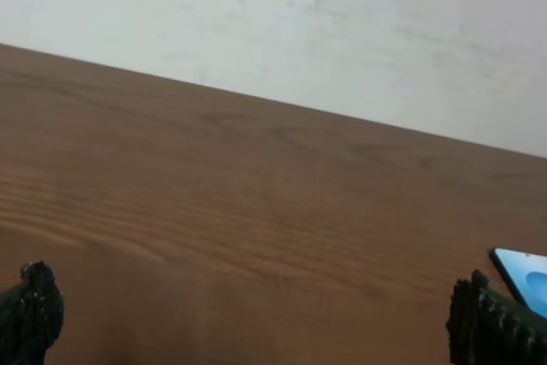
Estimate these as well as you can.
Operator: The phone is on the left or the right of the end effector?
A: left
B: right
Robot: B
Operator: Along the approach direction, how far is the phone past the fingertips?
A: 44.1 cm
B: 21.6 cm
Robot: B
